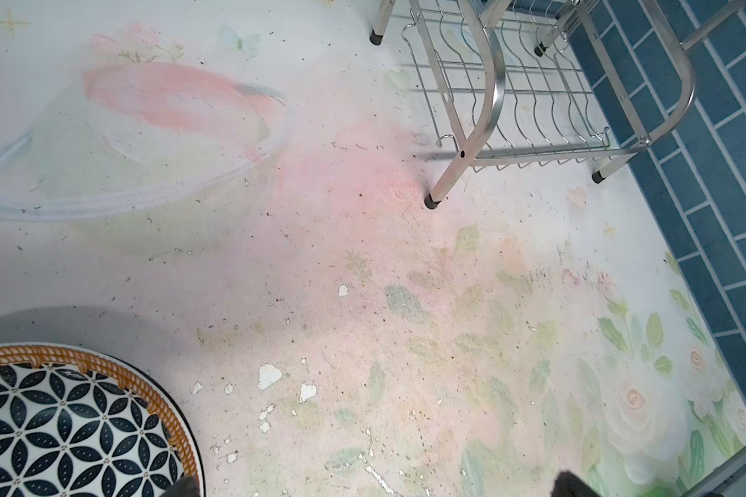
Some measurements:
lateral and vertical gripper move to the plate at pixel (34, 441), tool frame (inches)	8.5 to the left, 3.9 down
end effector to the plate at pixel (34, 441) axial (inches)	3.8
